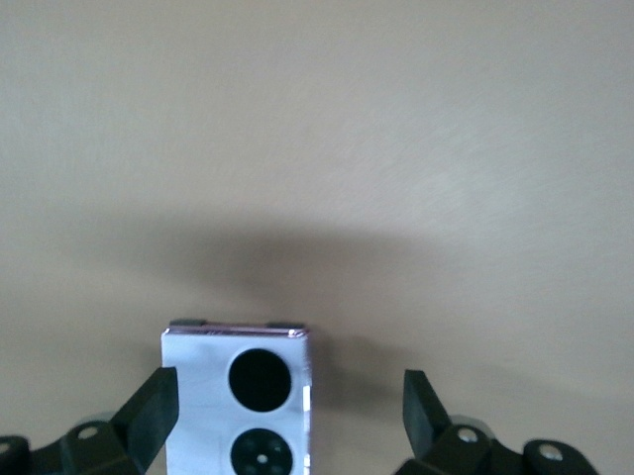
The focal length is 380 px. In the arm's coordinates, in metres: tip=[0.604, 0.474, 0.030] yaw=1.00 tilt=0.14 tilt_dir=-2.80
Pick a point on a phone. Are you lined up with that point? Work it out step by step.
Phone: pixel (239, 397)
Where the gripper would land: (300, 363)
Error right in the picture ≈ -0.031 m
Error up in the picture ≈ -0.017 m
Picture right, in the arm's axes = (cos(yaw), sin(yaw)) = (cos(1.00), sin(1.00)) = (0.540, 0.841)
Picture up, in the arm's axes = (-sin(yaw), cos(yaw)) = (-0.841, 0.540)
Move = error right × picture right + error up × picture up = -0.031 × (0.540, 0.841) + (-0.017) × (-0.841, 0.540) = (-0.002, -0.035) m
Target = tip + move = (0.604, 0.474) + (-0.002, -0.035) = (0.602, 0.439) m
Distance to move = √((-0.002)² + (-0.035)²) = 0.035 m
Lined up (within 0.02 m)? 0.035 ≥ 0.02, so no
